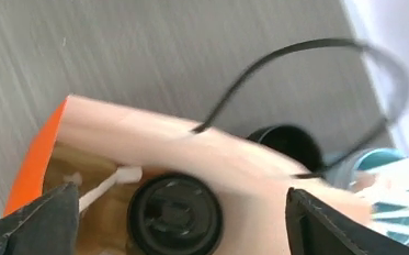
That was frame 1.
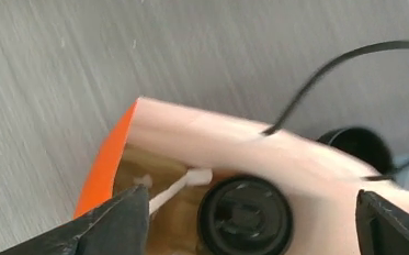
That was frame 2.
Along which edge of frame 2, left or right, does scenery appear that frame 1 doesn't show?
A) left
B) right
A
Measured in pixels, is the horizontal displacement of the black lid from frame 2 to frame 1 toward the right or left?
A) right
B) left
B
